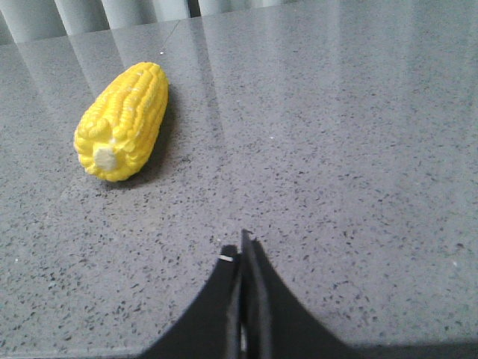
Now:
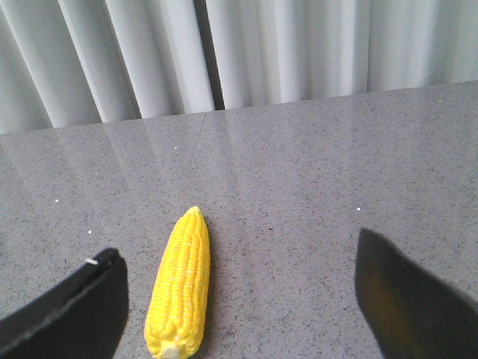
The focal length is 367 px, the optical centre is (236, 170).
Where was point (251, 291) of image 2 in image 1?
[214, 129]
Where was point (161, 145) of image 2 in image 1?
[128, 43]
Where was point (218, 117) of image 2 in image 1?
[193, 21]
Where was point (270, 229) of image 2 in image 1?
[242, 86]
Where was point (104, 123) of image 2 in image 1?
[69, 35]
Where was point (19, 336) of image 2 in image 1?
on the gripper
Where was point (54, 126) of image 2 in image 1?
[16, 42]
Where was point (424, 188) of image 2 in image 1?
[418, 44]
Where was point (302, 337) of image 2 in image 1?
[270, 156]
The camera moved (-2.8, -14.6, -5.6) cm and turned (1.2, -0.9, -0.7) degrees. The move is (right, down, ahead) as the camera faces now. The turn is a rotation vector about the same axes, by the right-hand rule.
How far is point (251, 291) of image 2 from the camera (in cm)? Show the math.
Match in image 1: (214, 129)
Lens distortion: small
With the camera's turn undone = (214, 129) rotated by (-1.2, 0.9, 0.7) degrees = (220, 137)
Shift in y = 137 − 291 = -154 px
Pixels from centre = 137 − 170 = -33 px
Depth = (focal length × move down − pixels from centre × move ahead) / shift = (367 × (-14.6) − (-33) × (-5.6)) / (-154) = (-5358.2 − 184.8) / (-154) = -5543 / (-154) = 36.0 cm
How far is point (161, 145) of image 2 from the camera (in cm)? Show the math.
Match in image 1: (128, 43)
Lens distortion: small
With the camera's turn undone = (128, 43) rotated by (-1.2, 0.9, 0.7) degrees = (136, 51)
Shift in y = 51 − 145 = -94 px
Pixels from centre = 51 − 170 = -119 px
Depth = (focal length × move down − pixels from centre × move ahead) / shift = (367 × (-14.6) − (-119) × (-5.6)) / (-94) = (-5358.2 − 666.4) / (-94) = -6024.6 / (-94) = 64.1 cm
